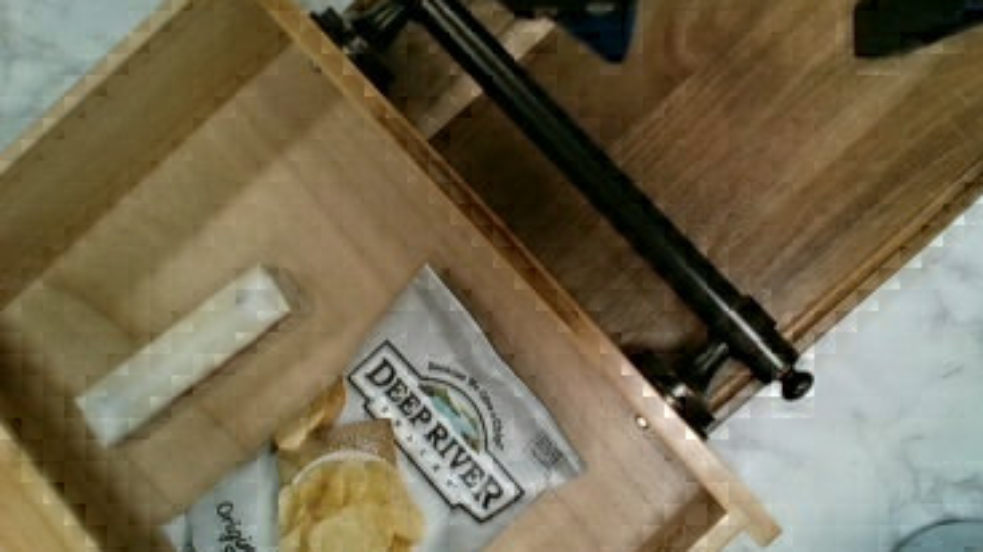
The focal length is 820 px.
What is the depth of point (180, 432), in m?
0.445
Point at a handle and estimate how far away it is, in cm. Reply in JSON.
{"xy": [603, 188], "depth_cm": 38.2}
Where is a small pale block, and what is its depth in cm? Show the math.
Position in the image: (188, 363)
Edges: (89, 425), (277, 287)
Size in pixels = √((277 - 89)² + (425 - 287)²) = 233 px
Actual size ≈ 11.1 cm
Distance from the camera = focal length · actual size / size in pixels = 820 · 11.1 / 233 = 39.1 cm
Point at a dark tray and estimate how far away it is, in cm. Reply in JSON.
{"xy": [804, 148], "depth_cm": 44.7}
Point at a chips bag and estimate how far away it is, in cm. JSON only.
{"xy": [403, 456], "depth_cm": 39.8}
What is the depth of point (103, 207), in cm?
45.6
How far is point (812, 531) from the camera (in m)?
0.435
